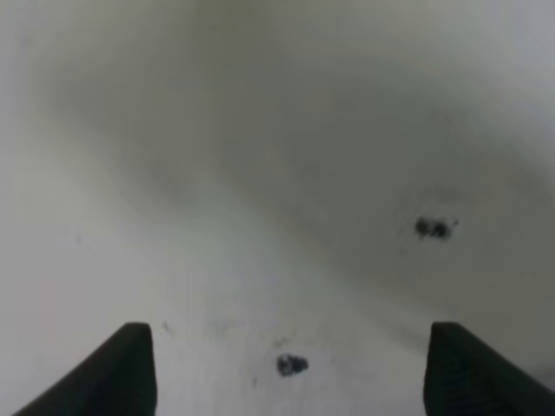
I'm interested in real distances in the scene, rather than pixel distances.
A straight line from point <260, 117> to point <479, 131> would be 7 cm long.
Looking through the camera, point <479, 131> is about 15 cm away.
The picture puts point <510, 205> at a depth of 15 cm.
